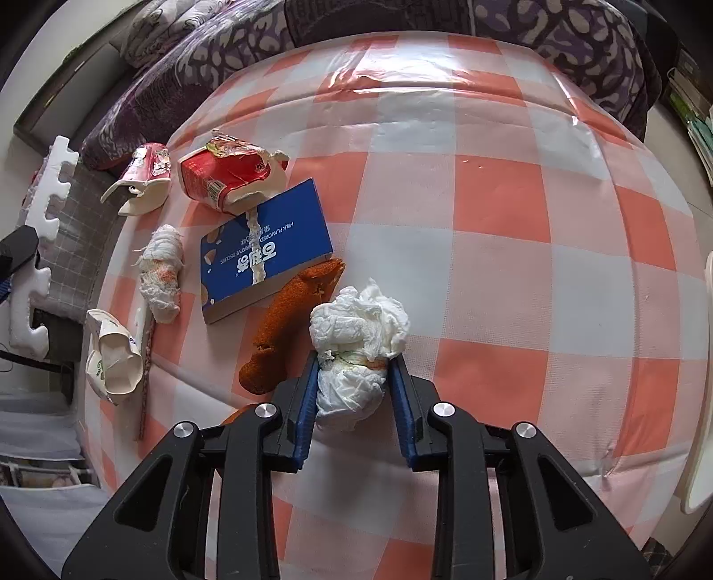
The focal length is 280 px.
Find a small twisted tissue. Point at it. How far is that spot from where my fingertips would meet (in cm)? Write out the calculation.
Where the fingertips would meet: pixel (359, 367), depth ≈ 12.9 cm
Small twisted tissue: pixel (357, 331), depth ≈ 10.6 cm
Ahead = object depth - fingertip depth = 10.6 - 12.9 = -2.3 cm
Right of the fingertips ≈ -0.1 cm
Down from the fingertips ≈ -2.1 cm
Total distance = √(ahead² + right² + down²) = √((-2.3)² + (-0.1)² + (-2.1)²) = 3.1 cm
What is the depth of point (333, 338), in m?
0.106
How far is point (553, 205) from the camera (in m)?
0.122
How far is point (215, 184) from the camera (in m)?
0.148
